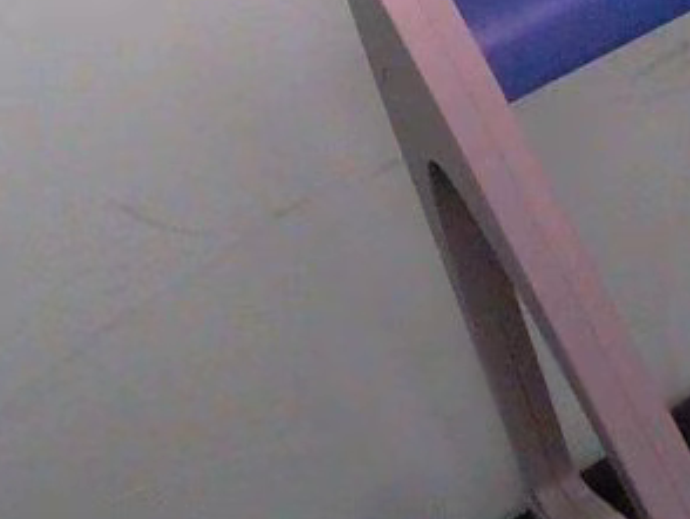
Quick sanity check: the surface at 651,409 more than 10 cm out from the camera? Yes.
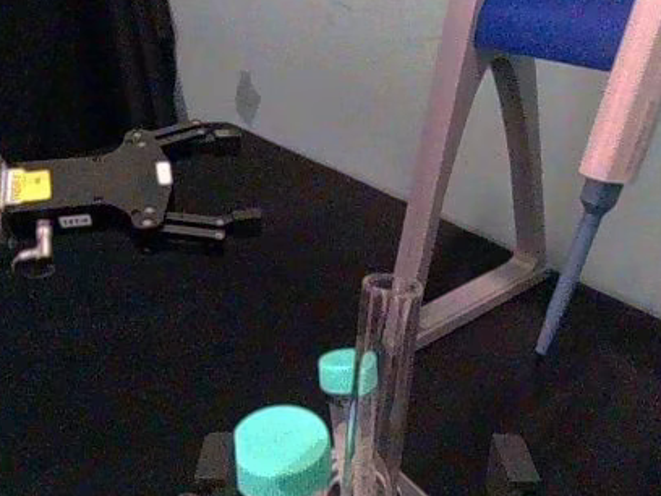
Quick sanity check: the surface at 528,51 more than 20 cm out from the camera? Yes.
